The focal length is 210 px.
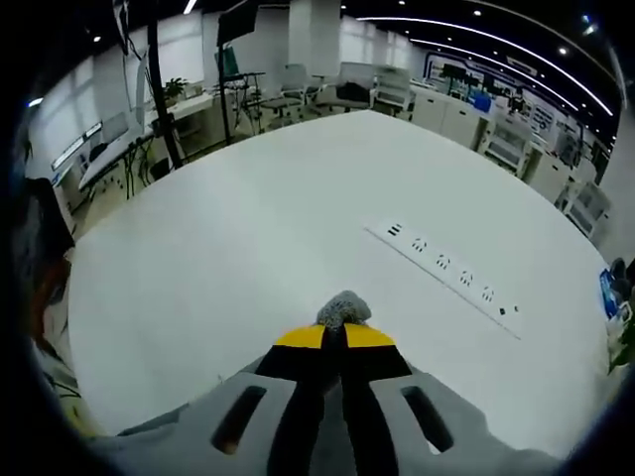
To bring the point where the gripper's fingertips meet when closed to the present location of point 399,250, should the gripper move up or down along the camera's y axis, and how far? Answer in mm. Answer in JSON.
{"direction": "up", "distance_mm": 30}

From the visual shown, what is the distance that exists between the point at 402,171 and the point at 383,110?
93.78 inches

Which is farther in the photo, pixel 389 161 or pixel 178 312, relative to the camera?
pixel 389 161

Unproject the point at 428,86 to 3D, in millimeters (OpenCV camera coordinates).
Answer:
(2295, -3338, 3575)

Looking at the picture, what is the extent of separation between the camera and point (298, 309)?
21.4 cm

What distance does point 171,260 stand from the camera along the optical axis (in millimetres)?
245

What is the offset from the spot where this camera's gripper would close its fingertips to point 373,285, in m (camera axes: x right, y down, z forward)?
(0.042, 0.007, 0.109)

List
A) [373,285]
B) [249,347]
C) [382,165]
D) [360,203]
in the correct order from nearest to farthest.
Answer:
[249,347] < [373,285] < [360,203] < [382,165]

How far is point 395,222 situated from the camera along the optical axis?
0.31m

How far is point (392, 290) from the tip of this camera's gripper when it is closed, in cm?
12.3

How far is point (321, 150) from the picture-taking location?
48.0cm

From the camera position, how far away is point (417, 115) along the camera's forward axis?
2062 mm

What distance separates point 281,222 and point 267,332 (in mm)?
162

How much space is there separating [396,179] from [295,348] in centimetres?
38.2

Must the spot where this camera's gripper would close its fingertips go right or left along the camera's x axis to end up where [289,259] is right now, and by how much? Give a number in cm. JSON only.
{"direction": "left", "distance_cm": 6.0}

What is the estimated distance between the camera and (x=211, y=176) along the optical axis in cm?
40.1

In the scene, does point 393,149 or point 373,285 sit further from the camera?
point 393,149

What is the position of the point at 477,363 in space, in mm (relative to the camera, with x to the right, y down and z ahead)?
(171, 150, 158)

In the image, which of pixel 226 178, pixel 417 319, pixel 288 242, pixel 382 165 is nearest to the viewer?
pixel 417 319

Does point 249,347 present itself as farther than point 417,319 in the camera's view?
No

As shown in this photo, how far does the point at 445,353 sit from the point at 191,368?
10.73 inches

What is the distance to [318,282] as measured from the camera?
23.8 cm

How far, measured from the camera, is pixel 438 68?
4.07 metres

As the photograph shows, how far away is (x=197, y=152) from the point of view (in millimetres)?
2215

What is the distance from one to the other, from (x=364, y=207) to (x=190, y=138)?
3521 millimetres

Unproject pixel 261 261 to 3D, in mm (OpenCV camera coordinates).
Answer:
(-84, 37, 255)

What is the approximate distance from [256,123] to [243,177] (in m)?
2.85
